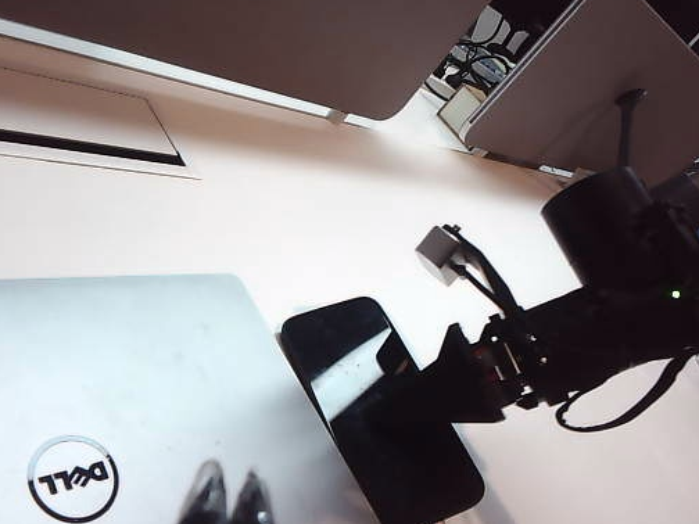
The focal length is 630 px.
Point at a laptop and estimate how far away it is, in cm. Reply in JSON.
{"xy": [33, 423], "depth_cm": 28.3}
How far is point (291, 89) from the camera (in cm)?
72.7
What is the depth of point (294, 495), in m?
0.339
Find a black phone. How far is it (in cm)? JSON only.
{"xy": [412, 466], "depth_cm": 41.6}
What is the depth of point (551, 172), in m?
1.340
